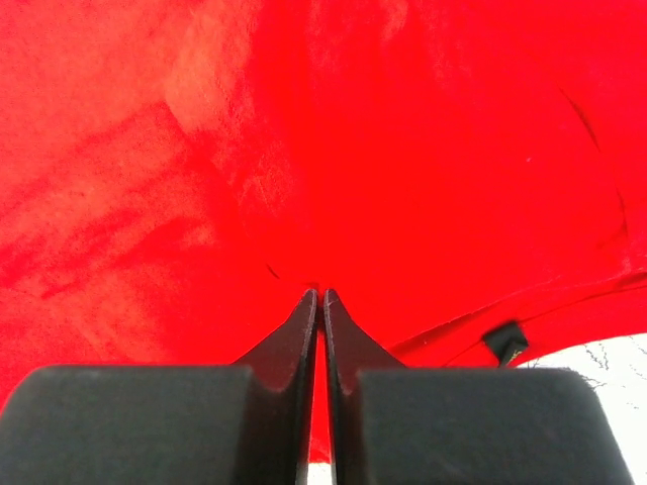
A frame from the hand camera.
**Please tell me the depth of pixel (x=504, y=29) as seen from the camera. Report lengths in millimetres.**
roughly 146mm

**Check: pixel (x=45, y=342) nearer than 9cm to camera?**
no

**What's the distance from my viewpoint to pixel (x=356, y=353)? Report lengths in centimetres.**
roughly 8.7cm

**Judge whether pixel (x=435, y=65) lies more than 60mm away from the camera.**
yes

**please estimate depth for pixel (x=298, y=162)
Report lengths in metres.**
roughly 0.168m

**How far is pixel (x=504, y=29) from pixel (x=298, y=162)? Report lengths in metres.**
roughly 0.093m

